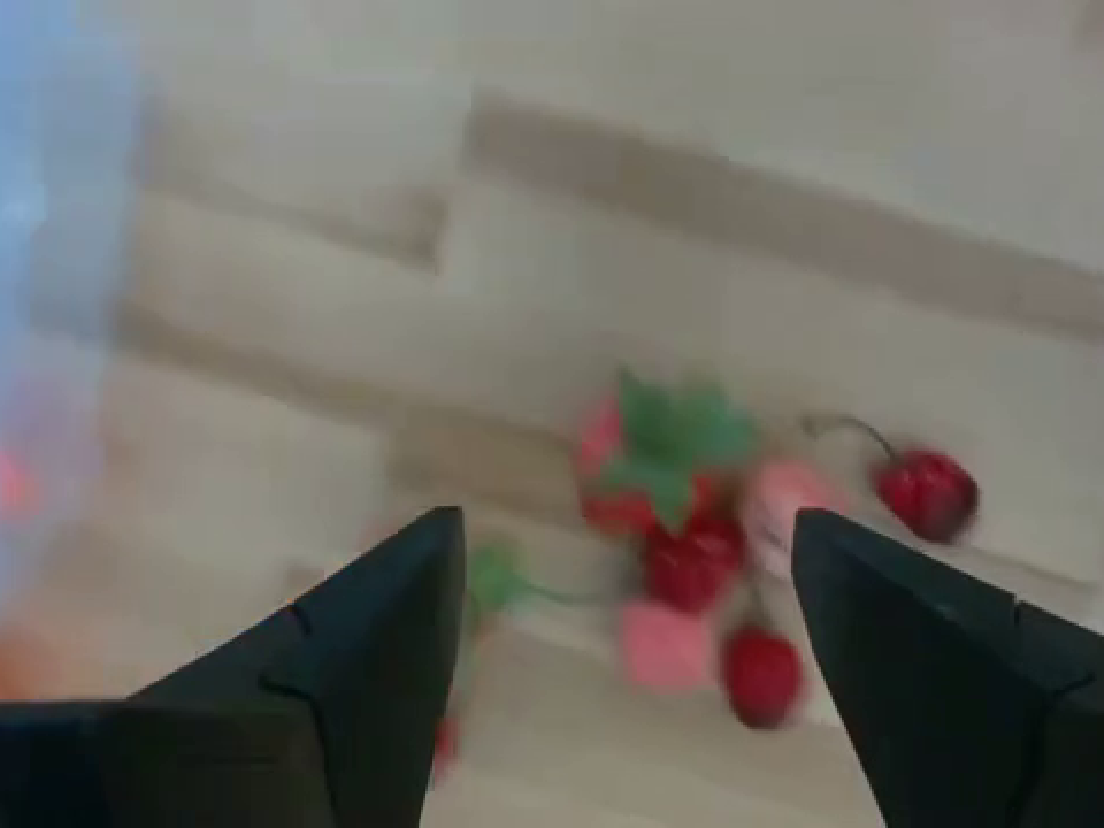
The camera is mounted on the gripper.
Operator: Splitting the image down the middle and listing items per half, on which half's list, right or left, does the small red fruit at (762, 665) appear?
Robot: right
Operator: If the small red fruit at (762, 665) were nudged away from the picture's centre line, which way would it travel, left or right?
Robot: right
